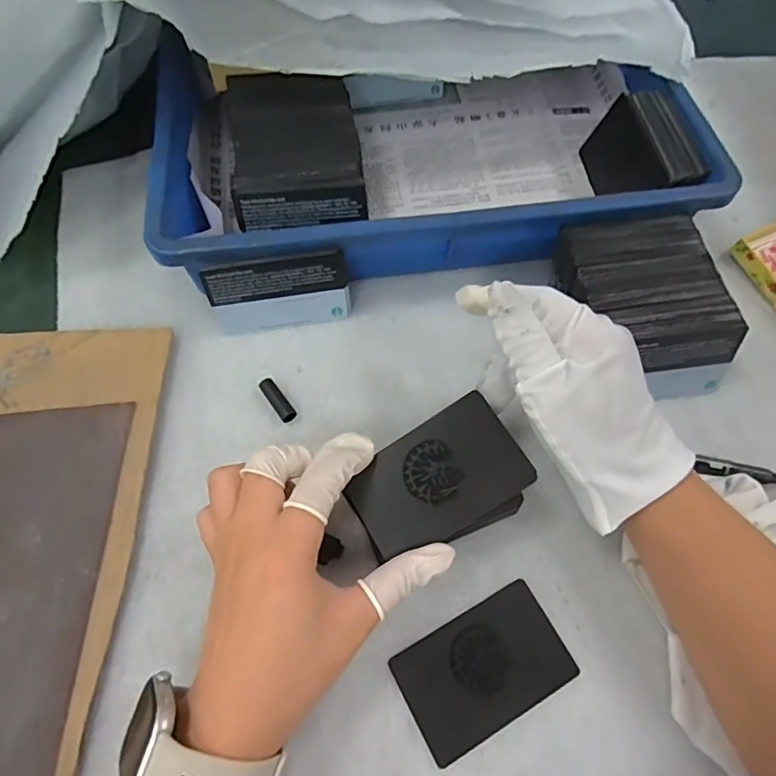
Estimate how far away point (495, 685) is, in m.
0.269
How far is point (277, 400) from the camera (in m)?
0.327
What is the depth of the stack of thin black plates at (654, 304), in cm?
33.1
